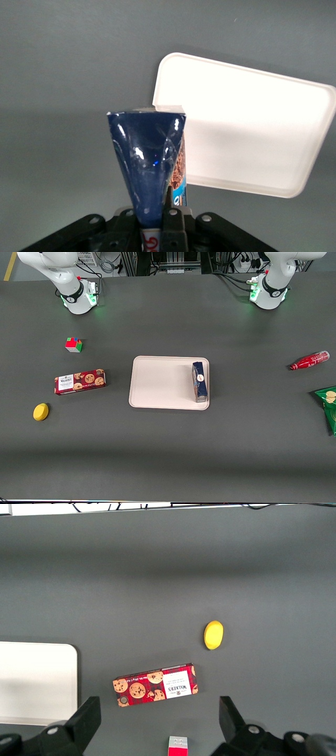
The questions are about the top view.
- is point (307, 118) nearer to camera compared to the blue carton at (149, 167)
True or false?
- False
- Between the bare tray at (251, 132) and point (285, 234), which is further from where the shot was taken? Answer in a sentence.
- Point (285, 234) is further away.
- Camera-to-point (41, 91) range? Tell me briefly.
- 36.3 cm from the camera.
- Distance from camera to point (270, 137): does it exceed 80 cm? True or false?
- False
